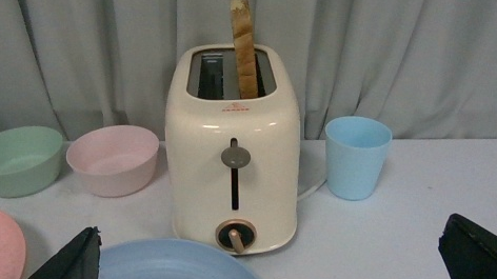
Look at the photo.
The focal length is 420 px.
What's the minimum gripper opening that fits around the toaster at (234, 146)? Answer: It measures about 12.3 centimeters.
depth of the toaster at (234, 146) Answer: Somewhere near 35.6 centimeters.
